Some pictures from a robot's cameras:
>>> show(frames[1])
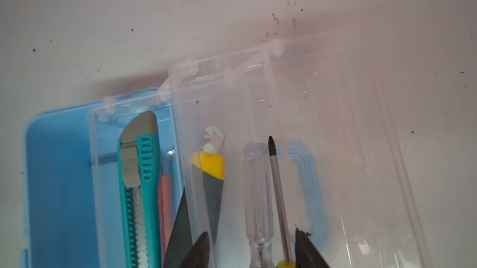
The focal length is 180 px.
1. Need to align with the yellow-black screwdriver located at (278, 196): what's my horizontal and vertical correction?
Right 2.0 cm, up 0.4 cm
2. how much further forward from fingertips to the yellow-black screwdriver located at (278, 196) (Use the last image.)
Approx. 2.7 cm
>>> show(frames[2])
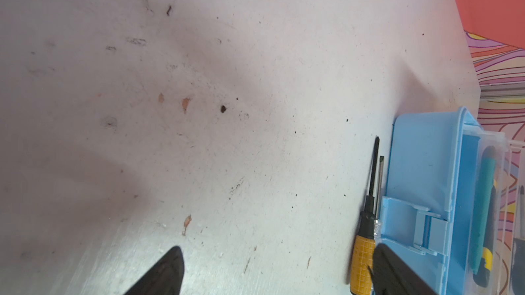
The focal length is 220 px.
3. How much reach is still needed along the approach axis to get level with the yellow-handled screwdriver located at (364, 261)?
Approx. 8.8 cm
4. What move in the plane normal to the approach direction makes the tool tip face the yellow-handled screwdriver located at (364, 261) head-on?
Right 9.3 cm, down 12.7 cm
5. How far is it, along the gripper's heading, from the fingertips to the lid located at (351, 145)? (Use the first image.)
Approx. 13.9 cm
